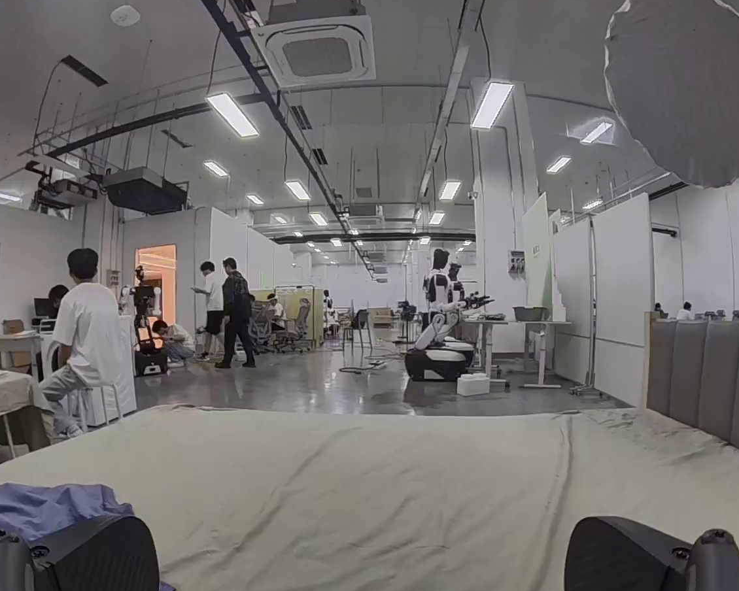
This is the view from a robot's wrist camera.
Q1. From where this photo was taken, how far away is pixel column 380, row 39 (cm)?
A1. 531.1 centimetres

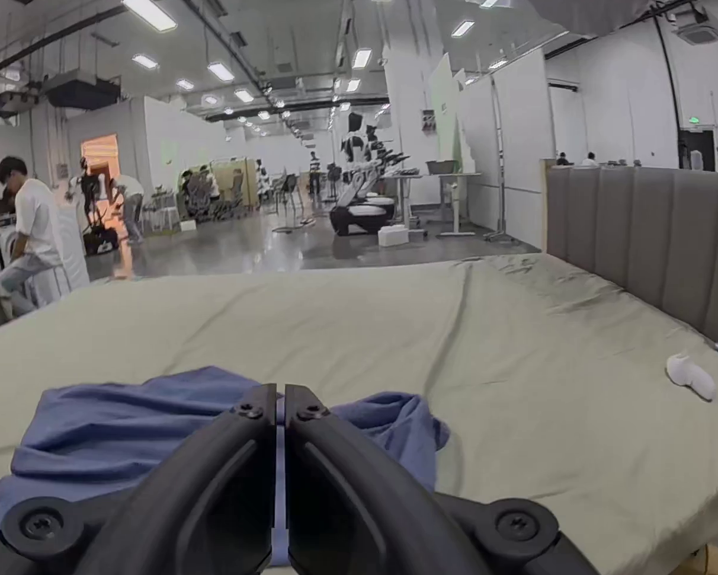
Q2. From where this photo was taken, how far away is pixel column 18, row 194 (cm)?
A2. 123.4 centimetres

